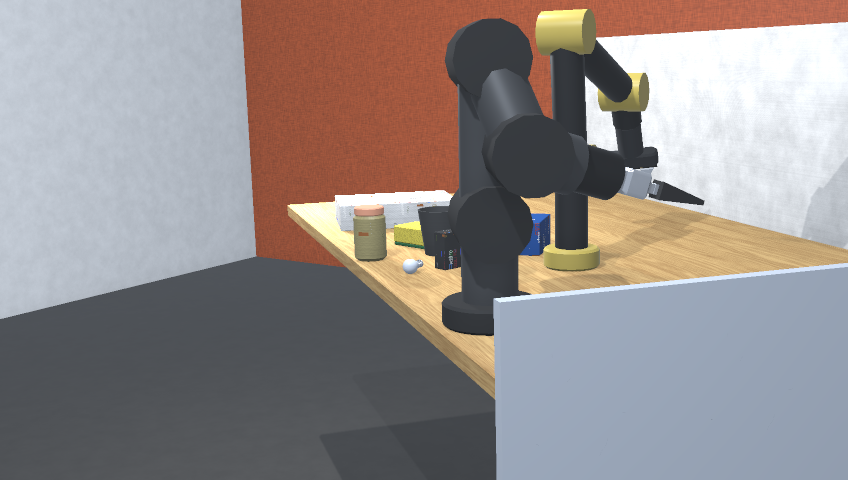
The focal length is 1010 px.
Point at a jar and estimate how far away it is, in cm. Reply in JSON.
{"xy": [369, 233], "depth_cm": 186.9}
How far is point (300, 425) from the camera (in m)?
3.092
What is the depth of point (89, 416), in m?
3.229
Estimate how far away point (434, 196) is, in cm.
233.0
